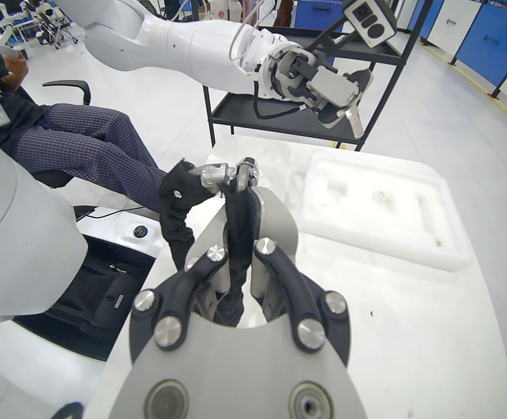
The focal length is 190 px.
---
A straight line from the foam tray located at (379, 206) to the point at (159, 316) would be forty-one centimetres long.
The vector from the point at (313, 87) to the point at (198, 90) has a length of two hundred twenty-seven centimetres.
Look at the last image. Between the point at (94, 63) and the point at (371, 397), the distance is four hundred ten centimetres.
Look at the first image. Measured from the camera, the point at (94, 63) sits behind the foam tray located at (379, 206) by two hundred twenty-seven centimetres.
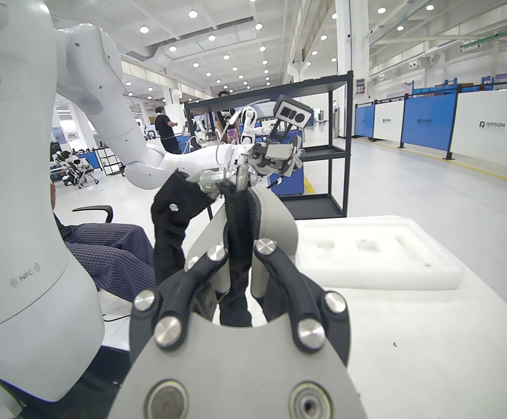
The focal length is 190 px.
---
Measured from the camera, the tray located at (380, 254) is thirty-nine centimetres away.
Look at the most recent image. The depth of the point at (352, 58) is three hundred thirteen centimetres.
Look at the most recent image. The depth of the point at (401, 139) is three hundred forty-four centimetres.
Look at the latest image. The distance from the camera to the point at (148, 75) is five hundred fifty-four centimetres.
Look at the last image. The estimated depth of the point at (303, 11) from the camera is three hundred ninety centimetres.
